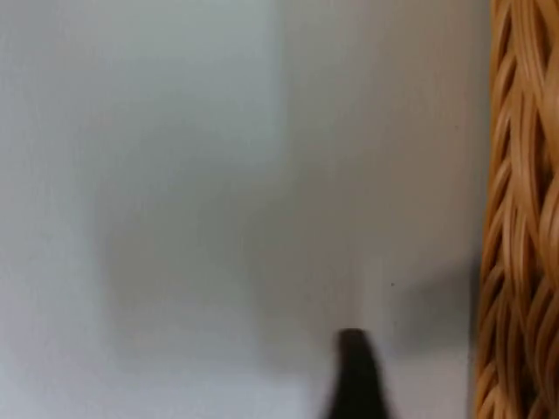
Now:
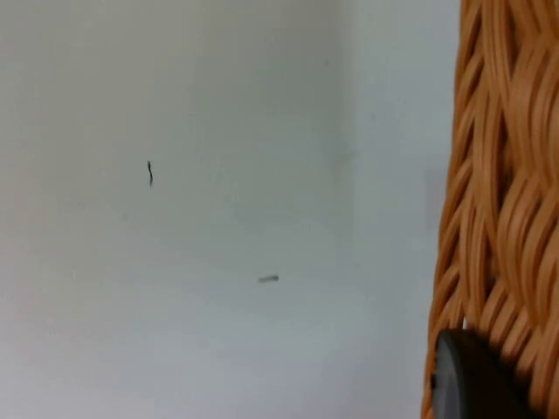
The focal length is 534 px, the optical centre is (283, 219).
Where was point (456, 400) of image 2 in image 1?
on the gripper
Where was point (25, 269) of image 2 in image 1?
out of view
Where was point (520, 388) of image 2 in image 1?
on the gripper
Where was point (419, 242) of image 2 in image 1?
out of view
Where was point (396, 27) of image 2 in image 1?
out of view
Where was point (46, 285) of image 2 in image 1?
out of view
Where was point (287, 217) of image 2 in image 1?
out of view
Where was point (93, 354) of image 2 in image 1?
out of view
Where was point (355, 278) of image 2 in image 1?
out of view
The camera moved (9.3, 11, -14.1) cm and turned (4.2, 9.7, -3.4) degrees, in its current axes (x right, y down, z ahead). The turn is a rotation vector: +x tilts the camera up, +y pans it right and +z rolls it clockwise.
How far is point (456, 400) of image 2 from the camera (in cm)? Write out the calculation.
Match in image 1: it moves with the camera, so can't triangulate
Depth by eye ≈ 10.8 cm
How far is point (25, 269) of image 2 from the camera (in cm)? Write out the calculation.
Match in image 1: out of view, so can't triangulate
Depth by eye ≈ 28.2 cm
